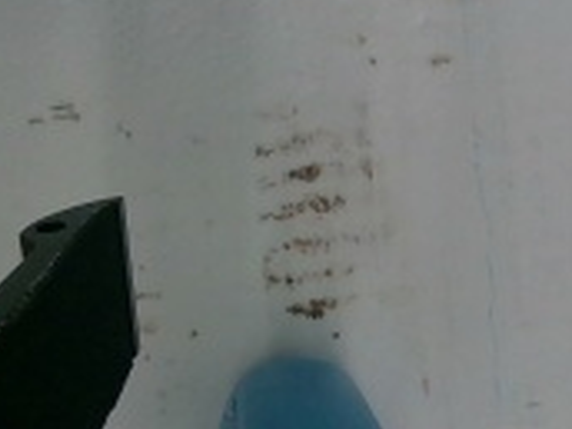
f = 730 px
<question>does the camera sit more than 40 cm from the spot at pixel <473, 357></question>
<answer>Nope</answer>
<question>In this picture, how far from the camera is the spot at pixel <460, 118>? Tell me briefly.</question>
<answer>It's roughly 24.7 cm from the lens.</answer>
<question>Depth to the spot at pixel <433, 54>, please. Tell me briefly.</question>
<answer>24.6 cm, roughly.</answer>
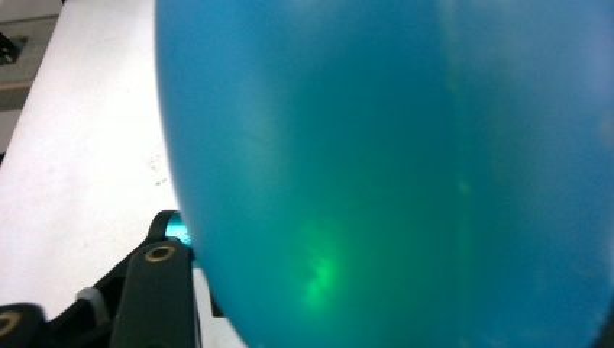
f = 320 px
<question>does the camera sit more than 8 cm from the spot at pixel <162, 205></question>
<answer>Yep</answer>
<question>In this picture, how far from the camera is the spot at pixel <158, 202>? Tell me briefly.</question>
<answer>It's roughly 20.5 cm from the lens.</answer>
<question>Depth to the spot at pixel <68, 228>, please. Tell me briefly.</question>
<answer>20.1 cm, roughly.</answer>
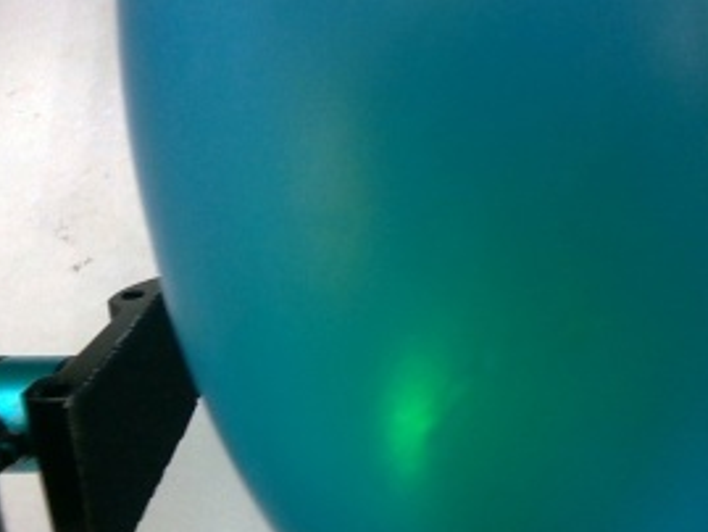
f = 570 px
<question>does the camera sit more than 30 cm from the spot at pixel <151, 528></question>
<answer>Nope</answer>
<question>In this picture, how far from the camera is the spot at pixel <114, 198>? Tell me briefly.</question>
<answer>It's roughly 22.4 cm from the lens.</answer>
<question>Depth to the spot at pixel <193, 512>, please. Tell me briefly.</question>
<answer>17.0 cm, roughly.</answer>
